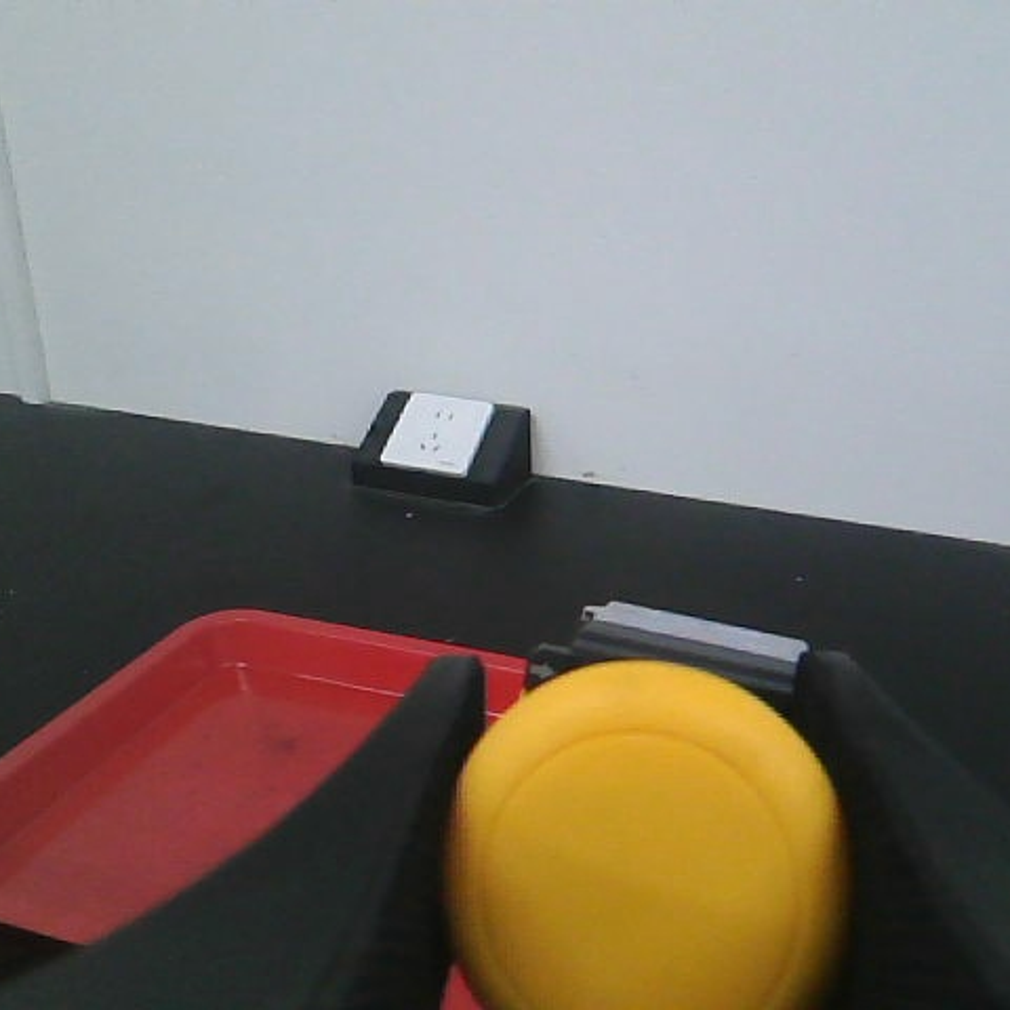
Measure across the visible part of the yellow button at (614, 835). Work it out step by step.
Actual size ≈ 3.7 cm
Endpoints: (451, 835), (842, 835)
Apparent size = 842 − 451 = 391 px
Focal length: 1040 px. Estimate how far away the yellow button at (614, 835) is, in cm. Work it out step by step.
Depth = focal length × actual size / apparent size = 1040 × 3.7 / 391 = 9.8 cm
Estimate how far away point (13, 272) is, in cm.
110.9
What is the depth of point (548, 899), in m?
0.092
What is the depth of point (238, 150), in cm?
98.0
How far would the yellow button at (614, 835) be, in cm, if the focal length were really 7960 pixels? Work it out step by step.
Depth = focal length × actual size / apparent size = 7960 × 3.7 / 391 = 75.3 cm
